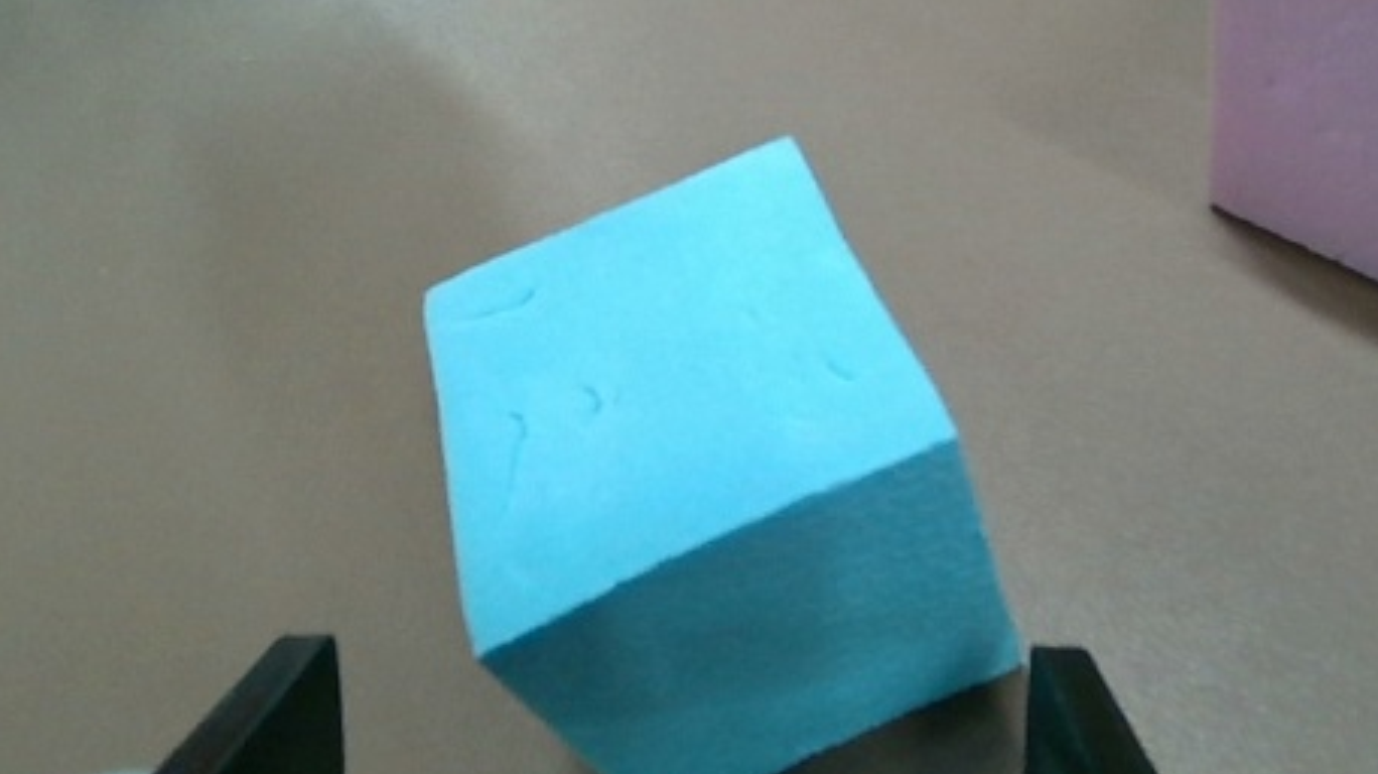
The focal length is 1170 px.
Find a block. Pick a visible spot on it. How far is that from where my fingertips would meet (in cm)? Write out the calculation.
Where the fingertips would meet: pixel (695, 669), depth ≈ 16.4 cm
Block: pixel (726, 563), depth ≈ 13.5 cm
Ahead = object depth − fingertip depth = 13.5 − 16.4 = -2.9 cm
Right of the fingertips ≈ 0.6 cm
Down from the fingertips ≈ -2.3 cm
Total distance = √(ahead² + right² + down²) = √((-2.9)² + 0.6² + (-2.3)²) = 3.7 cm
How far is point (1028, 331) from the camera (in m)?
0.221
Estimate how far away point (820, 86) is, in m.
0.289
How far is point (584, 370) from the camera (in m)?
0.153
